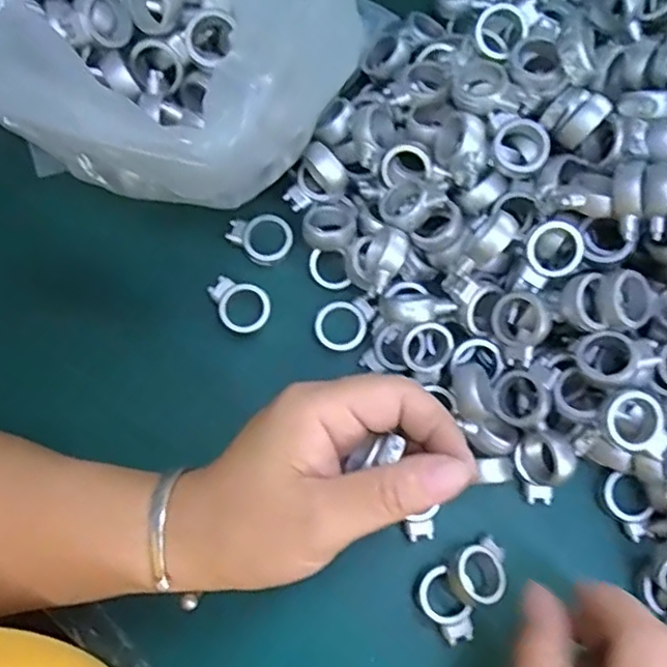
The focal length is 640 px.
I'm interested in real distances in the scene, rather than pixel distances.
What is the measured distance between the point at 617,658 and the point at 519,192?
20.0 centimetres

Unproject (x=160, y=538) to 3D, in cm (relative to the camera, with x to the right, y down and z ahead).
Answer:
(-6.3, 7.5, 23.5)

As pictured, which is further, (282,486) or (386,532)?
(386,532)

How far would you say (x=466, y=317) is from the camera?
0.30 metres

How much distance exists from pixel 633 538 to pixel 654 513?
0.051 feet

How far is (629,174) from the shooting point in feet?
0.92

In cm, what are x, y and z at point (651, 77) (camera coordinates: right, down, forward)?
(15.0, -12.0, 30.1)

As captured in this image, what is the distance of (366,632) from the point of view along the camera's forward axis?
305 millimetres

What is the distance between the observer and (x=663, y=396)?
29.6 centimetres

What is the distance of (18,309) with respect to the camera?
35.7cm

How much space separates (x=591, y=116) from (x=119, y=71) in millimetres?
215

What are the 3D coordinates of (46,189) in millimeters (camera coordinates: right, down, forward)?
(-157, -79, 350)

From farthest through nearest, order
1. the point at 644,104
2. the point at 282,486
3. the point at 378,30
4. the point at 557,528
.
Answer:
the point at 378,30 → the point at 557,528 → the point at 644,104 → the point at 282,486

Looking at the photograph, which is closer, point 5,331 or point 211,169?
point 211,169

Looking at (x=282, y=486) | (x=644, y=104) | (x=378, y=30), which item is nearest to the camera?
(x=282, y=486)

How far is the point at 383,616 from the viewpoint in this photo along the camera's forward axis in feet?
1.00

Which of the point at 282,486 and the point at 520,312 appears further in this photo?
the point at 520,312

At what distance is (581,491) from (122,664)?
0.23 m

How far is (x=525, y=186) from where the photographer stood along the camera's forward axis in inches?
12.27

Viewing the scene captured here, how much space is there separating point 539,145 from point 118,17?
0.21 meters

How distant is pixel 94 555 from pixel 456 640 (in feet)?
0.55

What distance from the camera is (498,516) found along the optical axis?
31.2 cm

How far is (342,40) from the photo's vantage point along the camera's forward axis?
263 millimetres
